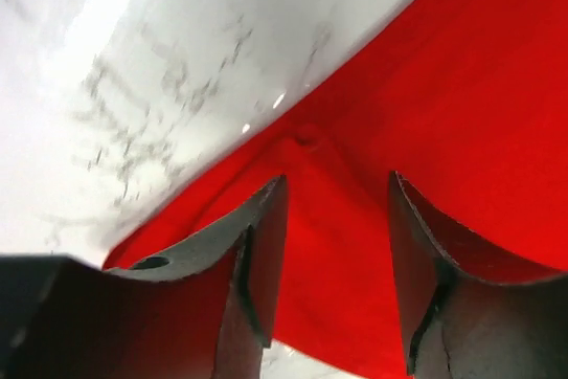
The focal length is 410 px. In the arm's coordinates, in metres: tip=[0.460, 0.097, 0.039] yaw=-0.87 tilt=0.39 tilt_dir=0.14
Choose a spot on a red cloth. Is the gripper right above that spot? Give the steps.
Red cloth: pixel (513, 92)
Where the gripper would land: (325, 149)
Error right in the image ≈ 0.079 m
Error up in the image ≈ 0.018 m
Image right, in the arm's axes = (cos(yaw), sin(yaw)) = (cos(-0.87), sin(-0.87)) = (0.645, -0.764)
Image up, in the arm's axes = (-sin(yaw), cos(yaw)) = (0.764, 0.645)
Move = error right × image right + error up × image up = 0.079 × (0.645, -0.764) + 0.018 × (0.764, 0.645) = (0.065, -0.049) m
New position = tip + move = (0.460, 0.097) + (0.065, -0.049) = (0.525, 0.048) m
Distance to move = √(0.065² + (-0.049)²) = 0.081 m
Lined up (within 0.02 m)? 0.081 ≥ 0.02, so no
